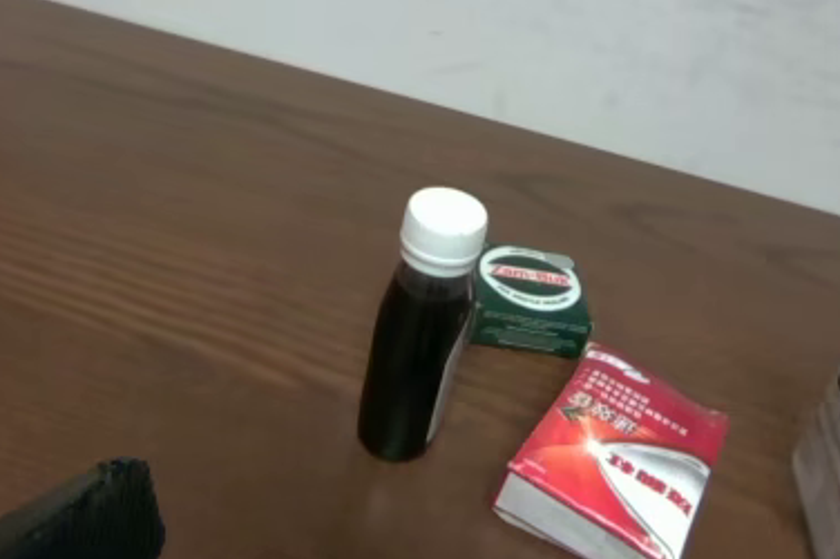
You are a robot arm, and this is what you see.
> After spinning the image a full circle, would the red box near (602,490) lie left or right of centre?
right
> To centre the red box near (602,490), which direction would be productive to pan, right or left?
right
